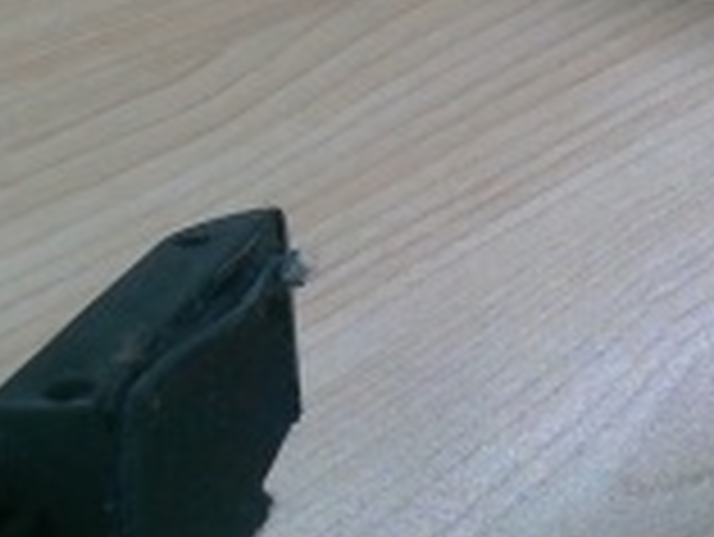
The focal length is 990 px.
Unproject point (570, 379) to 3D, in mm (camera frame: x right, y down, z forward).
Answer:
(34, 18, 156)

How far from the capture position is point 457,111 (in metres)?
0.198

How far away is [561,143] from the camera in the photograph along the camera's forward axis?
187 mm

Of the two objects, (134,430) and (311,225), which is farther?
(311,225)

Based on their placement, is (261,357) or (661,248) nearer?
(261,357)

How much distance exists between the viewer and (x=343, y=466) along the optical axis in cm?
15.5

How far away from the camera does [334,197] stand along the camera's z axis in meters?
0.189

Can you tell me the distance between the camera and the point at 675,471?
0.143 meters

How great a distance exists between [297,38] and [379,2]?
0.81 inches

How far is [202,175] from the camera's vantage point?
0.199m

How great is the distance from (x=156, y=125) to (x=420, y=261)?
67mm

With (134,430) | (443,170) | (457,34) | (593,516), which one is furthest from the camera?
(457,34)

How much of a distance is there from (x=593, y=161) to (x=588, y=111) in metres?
0.014

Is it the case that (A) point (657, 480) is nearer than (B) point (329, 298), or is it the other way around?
(A) point (657, 480)

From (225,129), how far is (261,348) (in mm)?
121

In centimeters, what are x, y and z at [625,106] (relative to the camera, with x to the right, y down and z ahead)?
(5.3, -3.2, 19.0)

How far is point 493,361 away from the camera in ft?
0.528

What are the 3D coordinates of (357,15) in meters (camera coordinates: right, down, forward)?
(0.001, -0.056, 0.222)

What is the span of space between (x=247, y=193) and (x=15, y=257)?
4.2cm

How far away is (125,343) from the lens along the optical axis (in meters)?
0.078

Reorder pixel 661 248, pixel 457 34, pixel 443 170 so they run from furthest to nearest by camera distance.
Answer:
pixel 457 34
pixel 443 170
pixel 661 248

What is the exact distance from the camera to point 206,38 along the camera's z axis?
0.738ft

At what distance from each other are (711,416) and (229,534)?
0.284 ft
